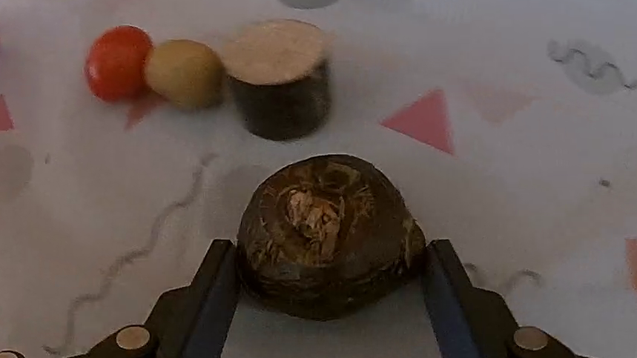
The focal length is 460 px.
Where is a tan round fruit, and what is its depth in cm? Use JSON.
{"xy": [185, 73], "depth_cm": 15.1}
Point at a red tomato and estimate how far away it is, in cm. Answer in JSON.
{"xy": [118, 63], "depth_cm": 15.3}
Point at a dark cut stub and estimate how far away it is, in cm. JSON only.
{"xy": [282, 80], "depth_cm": 13.6}
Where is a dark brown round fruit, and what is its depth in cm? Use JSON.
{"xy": [329, 241], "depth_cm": 10.1}
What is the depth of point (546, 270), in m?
0.118
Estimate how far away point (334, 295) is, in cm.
10.0
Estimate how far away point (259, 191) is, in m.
0.115
